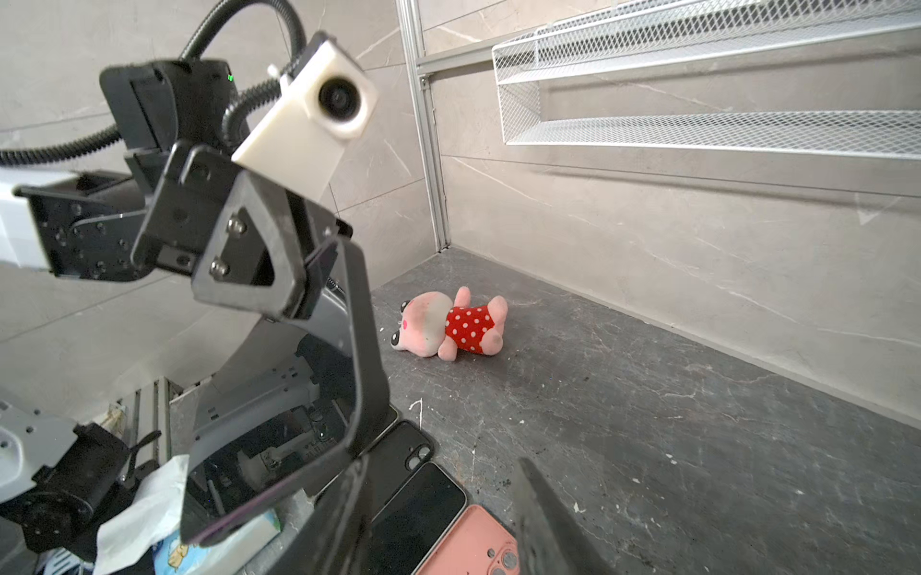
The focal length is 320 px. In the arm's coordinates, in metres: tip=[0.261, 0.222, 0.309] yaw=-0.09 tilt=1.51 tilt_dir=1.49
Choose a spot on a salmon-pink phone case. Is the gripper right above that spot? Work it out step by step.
Salmon-pink phone case: pixel (478, 549)
Spot straight below the gripper: below the image
Gap right in the image ≈ -0.002 m
Gap up in the image ≈ 0.103 m
Image right, in the arm's axes = (cos(yaw), sin(yaw)) = (cos(-0.09), sin(-0.09)) = (0.996, -0.090)
Image up, in the arm's axes = (-sin(yaw), cos(yaw)) = (0.090, 0.996)
Move = gap right × image right + gap up × image up = -0.002 × (0.996, -0.090) + 0.103 × (0.090, 0.996) = (0.007, 0.103) m
New position = tip + move = (0.261, 0.222) + (0.007, 0.103) = (0.268, 0.325) m
Length of the move = √(0.007² + 0.103²) = 0.103 m
Lined up (within 0.02 m)? 0.103 ≥ 0.02, so no
